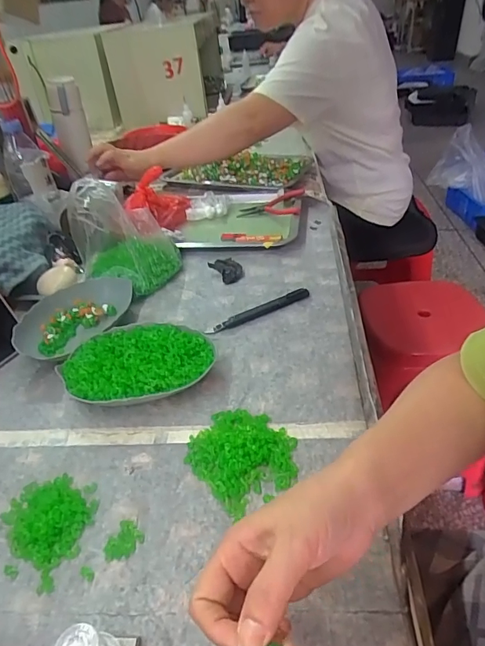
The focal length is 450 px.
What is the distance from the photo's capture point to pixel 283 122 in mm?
900

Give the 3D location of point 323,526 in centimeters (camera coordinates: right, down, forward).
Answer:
(4.4, 11.0, 24.1)

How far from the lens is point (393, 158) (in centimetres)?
114.0

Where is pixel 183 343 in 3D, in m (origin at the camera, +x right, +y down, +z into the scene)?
(-0.066, 0.023, 0.504)

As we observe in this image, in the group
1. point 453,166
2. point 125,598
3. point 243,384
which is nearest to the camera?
point 125,598

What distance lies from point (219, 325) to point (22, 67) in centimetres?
119.5

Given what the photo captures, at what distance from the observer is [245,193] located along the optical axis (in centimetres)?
84.9

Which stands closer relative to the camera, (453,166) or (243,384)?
(243,384)

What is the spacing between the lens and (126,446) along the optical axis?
43.6 cm

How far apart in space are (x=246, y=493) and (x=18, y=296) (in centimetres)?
43.9

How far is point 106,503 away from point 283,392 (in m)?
0.199

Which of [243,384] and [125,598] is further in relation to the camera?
[243,384]

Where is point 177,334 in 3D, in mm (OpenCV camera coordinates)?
(-75, 14, 511)

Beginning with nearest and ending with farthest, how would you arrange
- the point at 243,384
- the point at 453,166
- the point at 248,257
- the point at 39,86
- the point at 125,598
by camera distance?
the point at 125,598
the point at 243,384
the point at 248,257
the point at 39,86
the point at 453,166

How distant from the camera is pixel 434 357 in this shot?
0.911 m

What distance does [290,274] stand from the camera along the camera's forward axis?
64.4 centimetres

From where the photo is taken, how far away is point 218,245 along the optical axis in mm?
719

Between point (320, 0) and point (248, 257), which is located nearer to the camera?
point (248, 257)

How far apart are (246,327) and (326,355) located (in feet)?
0.362

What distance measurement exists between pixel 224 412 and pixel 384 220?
0.881 metres

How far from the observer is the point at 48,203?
75.9 centimetres

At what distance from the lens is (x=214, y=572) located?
24.9 cm

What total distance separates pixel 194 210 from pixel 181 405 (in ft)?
1.461
